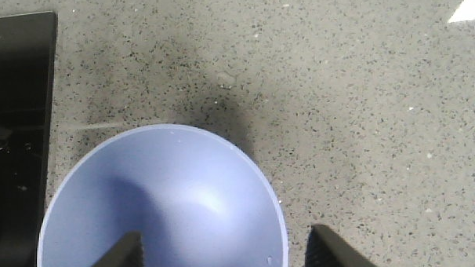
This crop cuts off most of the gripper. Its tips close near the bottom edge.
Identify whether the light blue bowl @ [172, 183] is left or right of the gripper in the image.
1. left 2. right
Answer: 1
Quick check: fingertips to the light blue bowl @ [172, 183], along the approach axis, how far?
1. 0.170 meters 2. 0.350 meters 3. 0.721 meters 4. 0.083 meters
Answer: 1
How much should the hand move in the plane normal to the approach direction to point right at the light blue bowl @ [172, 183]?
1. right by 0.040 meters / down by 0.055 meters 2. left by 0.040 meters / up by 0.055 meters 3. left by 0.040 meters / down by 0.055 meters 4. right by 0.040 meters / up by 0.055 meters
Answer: 3
